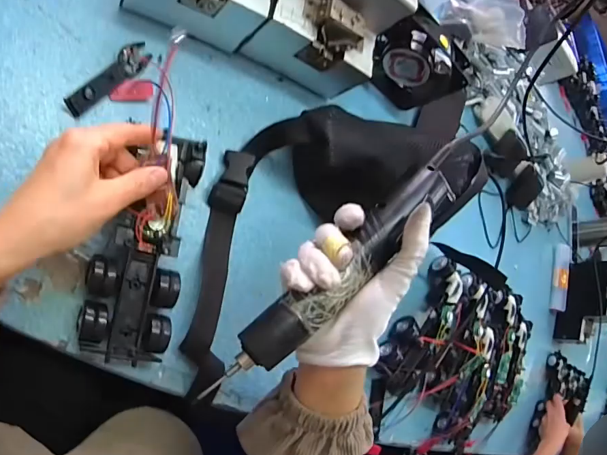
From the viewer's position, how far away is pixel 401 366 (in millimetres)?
473

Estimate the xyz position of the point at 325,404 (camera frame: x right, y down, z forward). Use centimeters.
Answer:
(2.3, 13.3, 30.1)

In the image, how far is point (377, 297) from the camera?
283mm

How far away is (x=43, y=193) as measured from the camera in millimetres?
201

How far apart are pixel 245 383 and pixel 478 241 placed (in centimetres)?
45.1

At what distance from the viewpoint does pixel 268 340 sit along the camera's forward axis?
26.5 cm

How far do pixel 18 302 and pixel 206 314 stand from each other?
153 millimetres

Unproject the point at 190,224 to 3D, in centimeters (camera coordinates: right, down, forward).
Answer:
(-10.0, -0.3, 36.5)

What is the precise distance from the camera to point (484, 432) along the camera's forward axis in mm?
642

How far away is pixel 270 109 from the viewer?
0.426 m

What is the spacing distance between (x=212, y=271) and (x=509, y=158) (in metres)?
0.516

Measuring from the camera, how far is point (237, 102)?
40.2 cm

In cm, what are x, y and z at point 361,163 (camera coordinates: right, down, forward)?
(5.7, -5.9, 39.7)

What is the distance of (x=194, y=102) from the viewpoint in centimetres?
37.4

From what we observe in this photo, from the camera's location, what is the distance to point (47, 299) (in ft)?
0.919
